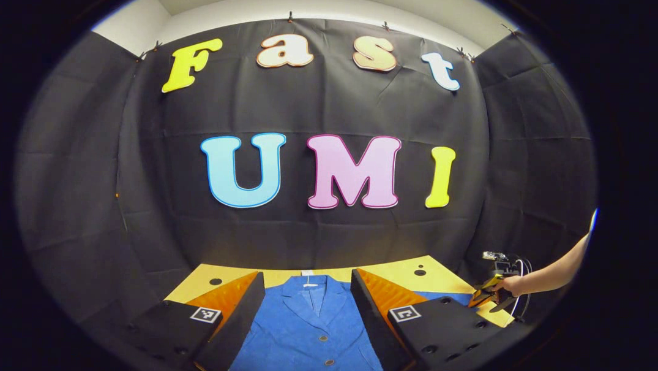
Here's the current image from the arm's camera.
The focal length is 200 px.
<question>The spot at (305, 83) is less than 1000 mm from camera, true? True or false?</question>
<answer>true</answer>
<question>How far from the camera would you say the spot at (169, 196) is? Reply in plain English.</question>
<answer>Maybe 641 mm.</answer>
<question>From the camera's point of view, is the spot at (323, 129) more than 1600 mm away? True or false?</question>
<answer>false</answer>
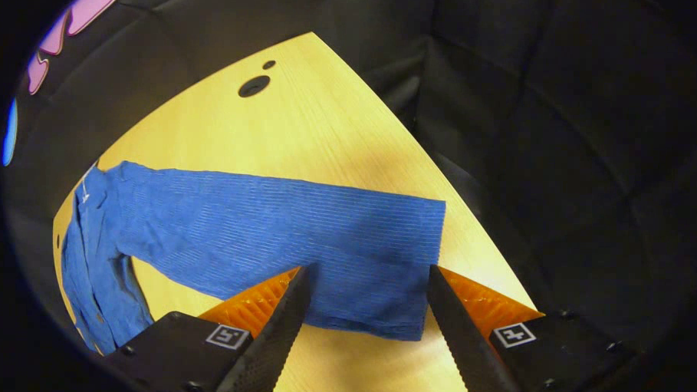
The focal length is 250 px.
<question>The spot at (244, 122) is less than 400 mm from camera, true? True or false?</question>
<answer>true</answer>
<question>How far from the camera would you say the spot at (307, 220) is? Reply in plain English.</question>
<answer>Maybe 186 mm.</answer>
<question>From the camera's point of view, is the spot at (488, 317) more than 200 mm away? True or false?</question>
<answer>false</answer>
